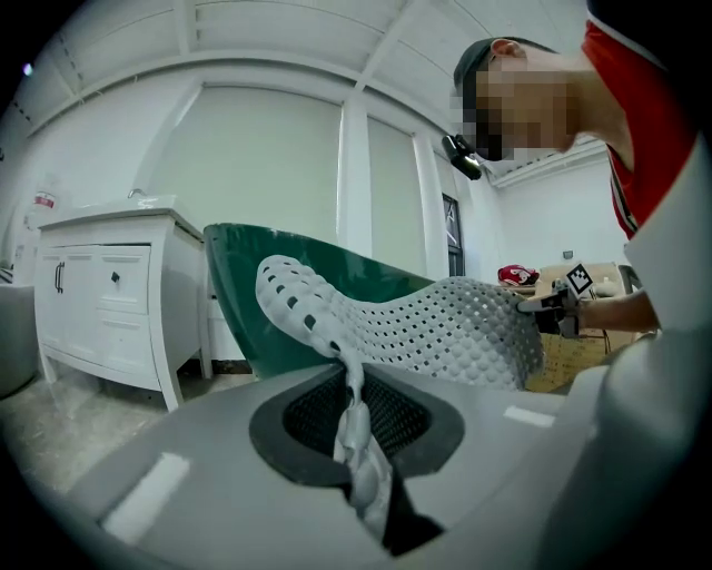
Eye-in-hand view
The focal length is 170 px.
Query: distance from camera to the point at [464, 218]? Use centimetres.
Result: 211.4 centimetres.
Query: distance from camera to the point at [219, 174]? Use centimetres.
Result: 86.3 centimetres.
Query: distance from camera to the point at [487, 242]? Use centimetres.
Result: 200.6 centimetres.
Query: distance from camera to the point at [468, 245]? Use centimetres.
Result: 209.0 centimetres.
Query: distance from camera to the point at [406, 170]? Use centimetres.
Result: 155.0 centimetres.
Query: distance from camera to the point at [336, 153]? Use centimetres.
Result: 122.2 centimetres.
